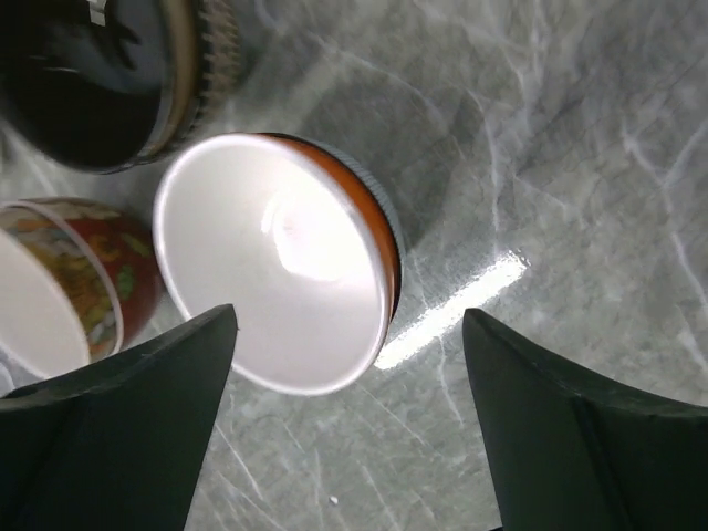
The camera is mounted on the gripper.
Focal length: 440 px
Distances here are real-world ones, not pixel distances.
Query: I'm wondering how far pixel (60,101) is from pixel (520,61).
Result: About 21.5 centimeters.
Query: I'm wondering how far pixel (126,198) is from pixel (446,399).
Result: About 25.9 centimeters.
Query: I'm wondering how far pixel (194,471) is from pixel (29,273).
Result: About 25.8 centimeters.
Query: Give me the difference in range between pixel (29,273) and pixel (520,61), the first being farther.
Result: About 10.8 centimeters.
